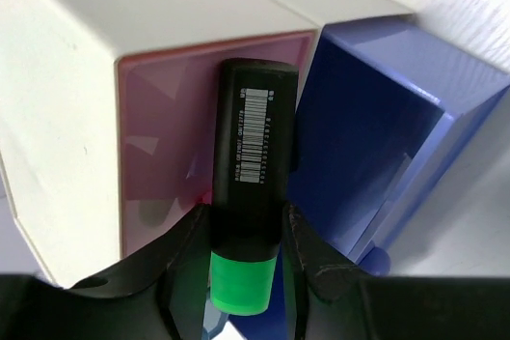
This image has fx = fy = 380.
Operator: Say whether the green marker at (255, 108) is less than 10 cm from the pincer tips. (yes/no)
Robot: Yes.
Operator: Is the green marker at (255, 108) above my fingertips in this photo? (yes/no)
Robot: Yes.
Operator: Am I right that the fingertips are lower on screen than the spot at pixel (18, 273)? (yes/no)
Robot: No.
